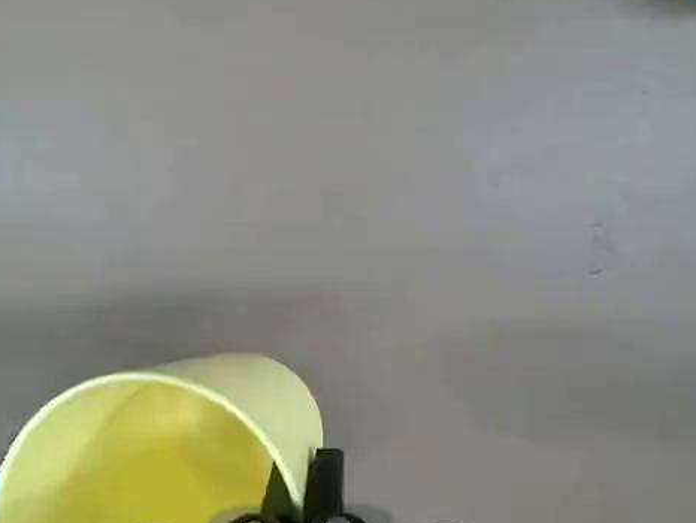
Say how far the spot at pixel (112,281) is from the spot at pixel (635,138).
[A] 80 inches
[B] 13 inches
[C] 24 inches
[D] 44 inches

[B]

How far is the spot at pixel (635,138) from where the picture was taken?
[A] 25 inches
[B] 14 inches

[B]

The spot at pixel (601,99) is how far from the camera?
[A] 8 inches
[B] 14 inches

[B]

Let me know whether the spot at pixel (153,97) is farther from the camera than 40 inches.
[A] No
[B] Yes

[A]

